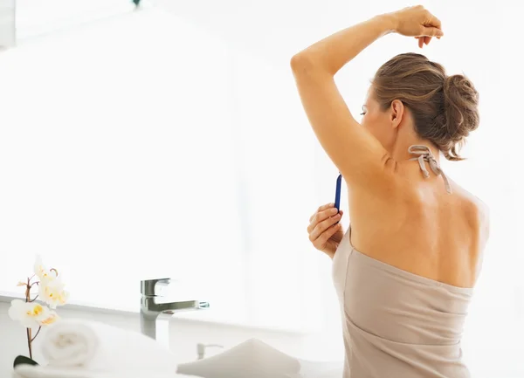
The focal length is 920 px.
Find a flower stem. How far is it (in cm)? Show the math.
Pixel: (29, 329)
Opposite edges: (28, 278), (31, 359)
Apparent size = sqrt((31 - 28)^2 + (359 - 278)^2) = 81 px
Actual size ≈ 17.2 cm
Distance = focal length * actual size / apparent size = 920 * 17.2 / 81 = 195.4 cm
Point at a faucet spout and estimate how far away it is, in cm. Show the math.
Pixel: (161, 305)
Opposite edges: (140, 309), (208, 302)
Apparent size = sqrt((208 - 140)^2 + (309 - 302)^2) = 68 px
Actual size ≈ 16.2 cm
Distance = focal length * actual size / apparent size = 920 * 16.2 / 68 = 219.2 cm
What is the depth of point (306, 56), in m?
1.822
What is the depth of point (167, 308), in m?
2.160
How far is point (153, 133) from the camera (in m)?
2.736
